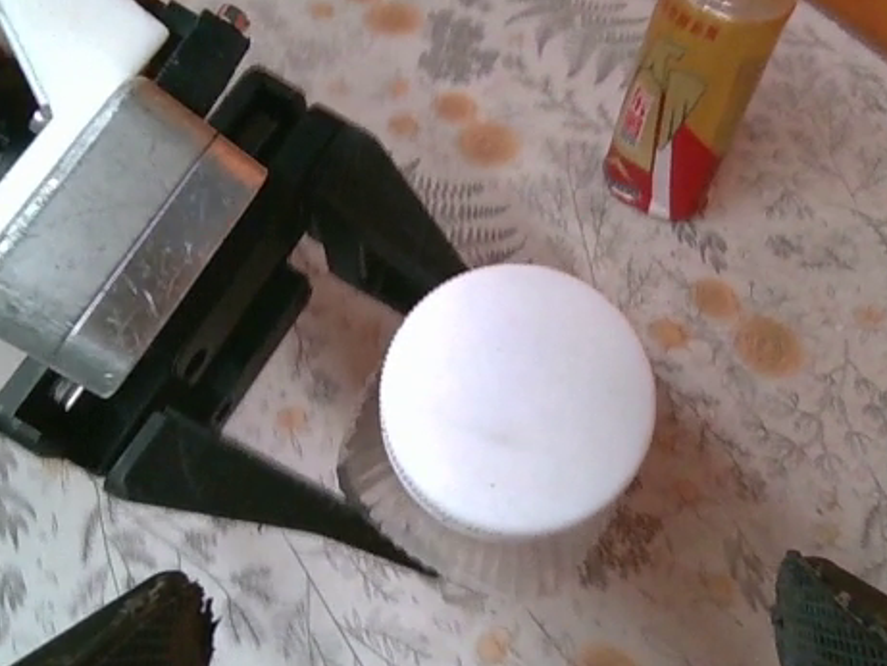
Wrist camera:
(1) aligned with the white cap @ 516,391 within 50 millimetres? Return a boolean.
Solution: True
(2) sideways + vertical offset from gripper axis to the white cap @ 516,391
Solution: 3 millimetres right and 20 millimetres up.
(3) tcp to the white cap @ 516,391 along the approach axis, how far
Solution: 18 millimetres.
